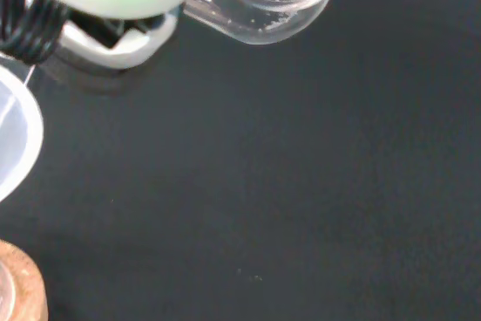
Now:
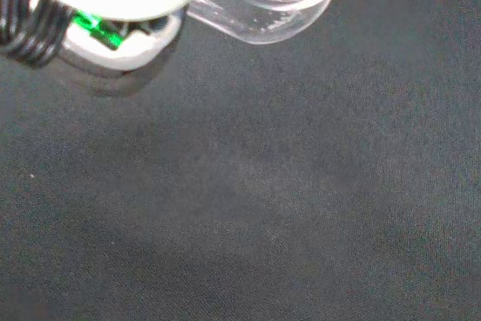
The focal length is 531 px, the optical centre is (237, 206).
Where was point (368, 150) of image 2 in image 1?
[274, 174]
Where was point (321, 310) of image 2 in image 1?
[259, 247]
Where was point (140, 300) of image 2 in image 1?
[175, 249]
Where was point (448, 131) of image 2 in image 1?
[313, 162]
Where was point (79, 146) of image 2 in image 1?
[132, 183]
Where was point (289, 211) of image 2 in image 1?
[239, 205]
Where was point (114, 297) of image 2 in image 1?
[162, 249]
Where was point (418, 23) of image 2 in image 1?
[293, 109]
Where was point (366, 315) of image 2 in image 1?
[280, 248]
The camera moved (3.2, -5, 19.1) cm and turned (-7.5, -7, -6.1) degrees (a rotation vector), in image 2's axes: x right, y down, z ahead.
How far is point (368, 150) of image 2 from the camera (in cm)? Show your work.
In image 1: (274, 174)
Lens distortion: small
Without the rotation = (274, 174) rotated by (7.5, 7, 6.1) degrees = (348, 110)
Disparity in y = 110 - 150 = -40 px
Pixels from centre = 110 - 206 = -96 px
Depth = (focal length * move down - pixels from centre * move ahead) / disparity = (531 * (-5) - (-96) * 19.1) / (-40) = (-2655 - (-1833.6)) / (-40) = -821.4 / (-40) = 20.5 cm
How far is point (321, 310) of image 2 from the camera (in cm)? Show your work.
In image 1: (259, 247)
Lens distortion: small
Without the rotation = (259, 247) rotated by (7.5, 7, 6.1) degrees = (324, 183)
Disparity in y = 183 - 310 = -127 px
Pixels from centre = 183 - 206 = -23 px
Depth = (focal length * move down - pixels from centre * move ahead) / disparity = (531 * (-5) - (-23) * 19.1) / (-127) = (-2655 - (-439.3)) / (-127) = -2215.7 / (-127) = 17.4 cm
